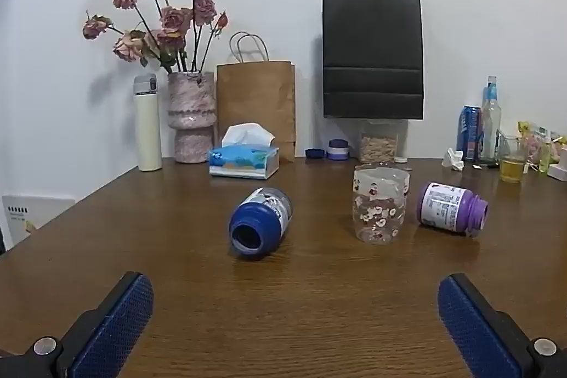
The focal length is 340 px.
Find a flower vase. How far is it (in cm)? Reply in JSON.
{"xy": [191, 108], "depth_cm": 80.6}
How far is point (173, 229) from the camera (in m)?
0.453
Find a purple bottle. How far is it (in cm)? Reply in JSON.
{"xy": [444, 207], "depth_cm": 43.3}
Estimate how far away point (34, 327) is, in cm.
22.1
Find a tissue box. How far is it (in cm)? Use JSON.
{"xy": [237, 160], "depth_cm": 70.5}
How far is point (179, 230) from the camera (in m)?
0.454
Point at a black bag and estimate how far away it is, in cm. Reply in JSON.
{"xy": [374, 56], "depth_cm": 76.8}
